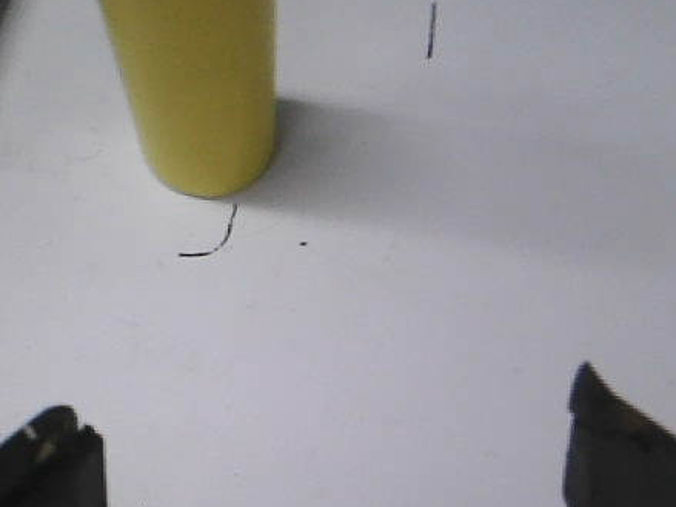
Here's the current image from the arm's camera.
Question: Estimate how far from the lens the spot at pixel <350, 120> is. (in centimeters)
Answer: 37.2 cm

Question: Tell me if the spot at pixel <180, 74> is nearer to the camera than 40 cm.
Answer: yes

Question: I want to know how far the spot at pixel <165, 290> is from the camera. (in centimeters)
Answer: 32.7 cm

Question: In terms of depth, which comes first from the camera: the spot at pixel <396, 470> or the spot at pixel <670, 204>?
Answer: the spot at pixel <396, 470>

